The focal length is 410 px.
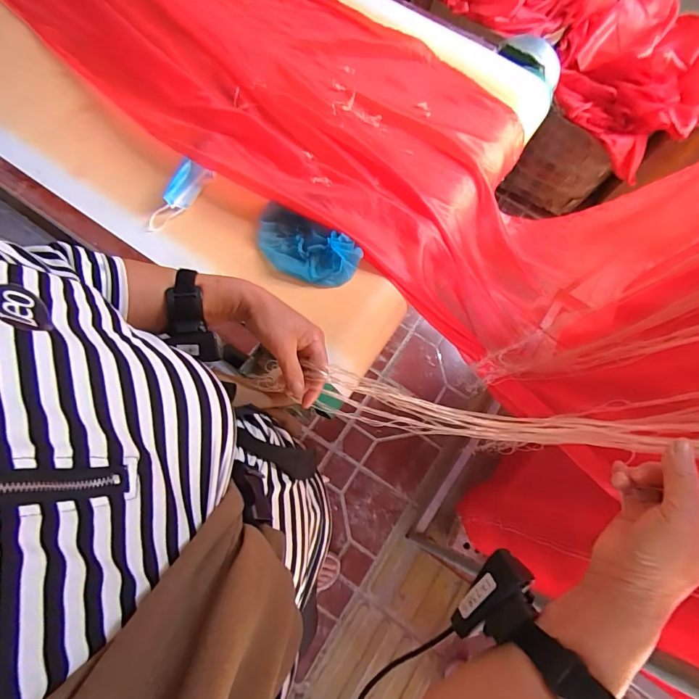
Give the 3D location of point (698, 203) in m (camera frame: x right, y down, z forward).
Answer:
(0.704, -0.295, 0.828)

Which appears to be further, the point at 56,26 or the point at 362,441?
the point at 362,441

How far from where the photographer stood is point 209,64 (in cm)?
87.4

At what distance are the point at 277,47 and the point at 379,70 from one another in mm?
226

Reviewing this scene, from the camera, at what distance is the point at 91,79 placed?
84.1cm

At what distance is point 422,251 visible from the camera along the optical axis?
77.0 centimetres

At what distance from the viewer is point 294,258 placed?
2.406ft

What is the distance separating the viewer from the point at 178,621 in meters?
0.204

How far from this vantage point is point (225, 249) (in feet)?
2.461

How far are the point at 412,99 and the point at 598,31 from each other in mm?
924

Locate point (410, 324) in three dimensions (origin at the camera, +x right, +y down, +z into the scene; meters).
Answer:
(0.214, -0.087, 1.434)

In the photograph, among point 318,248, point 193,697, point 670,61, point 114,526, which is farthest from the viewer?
point 670,61

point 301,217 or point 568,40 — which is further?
point 568,40

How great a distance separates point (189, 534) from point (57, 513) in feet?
0.251

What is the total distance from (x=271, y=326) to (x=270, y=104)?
603 mm

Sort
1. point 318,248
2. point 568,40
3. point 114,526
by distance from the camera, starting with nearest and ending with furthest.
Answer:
point 114,526 → point 318,248 → point 568,40

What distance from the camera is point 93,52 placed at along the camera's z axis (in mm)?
856

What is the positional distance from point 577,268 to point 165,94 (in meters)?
1.001

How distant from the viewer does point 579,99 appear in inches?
48.63

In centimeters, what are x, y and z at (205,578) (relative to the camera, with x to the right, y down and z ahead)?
(-8.1, 12.8, 23.0)

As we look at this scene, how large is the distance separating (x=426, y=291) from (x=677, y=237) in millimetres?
599

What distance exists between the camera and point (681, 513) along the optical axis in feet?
0.933

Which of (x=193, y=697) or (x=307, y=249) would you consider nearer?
(x=193, y=697)
